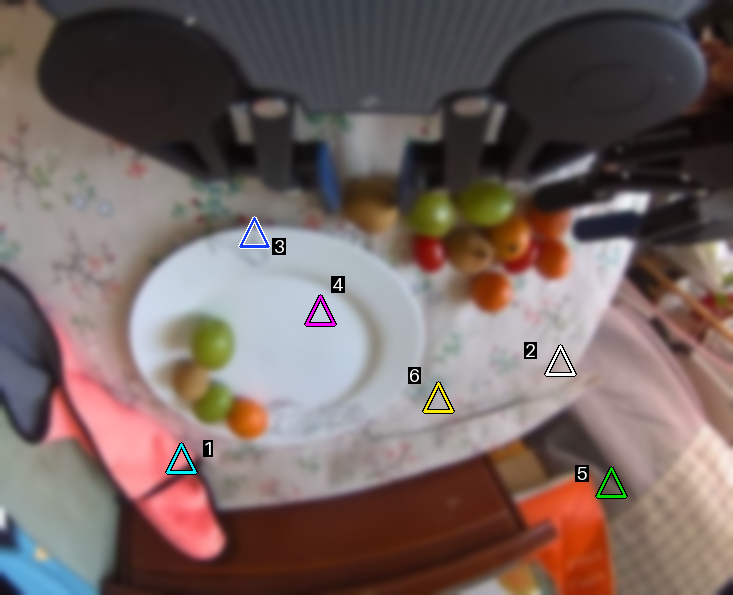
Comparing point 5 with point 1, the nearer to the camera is point 1.
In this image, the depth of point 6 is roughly three hundred fourteen millimetres.
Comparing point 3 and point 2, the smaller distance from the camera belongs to point 3.
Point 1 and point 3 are two hundred forty-seven millimetres apart.
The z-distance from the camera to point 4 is two hundred sixteen millimetres.
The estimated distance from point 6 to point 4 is one hundred sixty-six millimetres.
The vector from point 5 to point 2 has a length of two hundred eighty-one millimetres.
